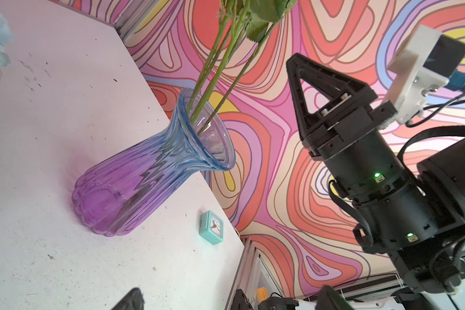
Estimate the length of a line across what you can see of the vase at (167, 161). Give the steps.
Actual span ≈ 22.4 cm
Edge pixels: (90, 227), (219, 118)
Apparent span = √((219 − 90)² + (227 − 118)²) = 169 px
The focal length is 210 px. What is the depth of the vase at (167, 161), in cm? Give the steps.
Depth = focal length × actual span ÷ apparent span = 210 × 22.4 ÷ 169 = 27.8 cm
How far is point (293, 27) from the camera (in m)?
0.518
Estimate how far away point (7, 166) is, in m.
0.251
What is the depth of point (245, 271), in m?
0.605
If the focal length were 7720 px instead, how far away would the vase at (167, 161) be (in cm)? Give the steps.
Depth = focal length × actual span ÷ apparent span = 7720 × 22.4 ÷ 169 = 1023.2 cm
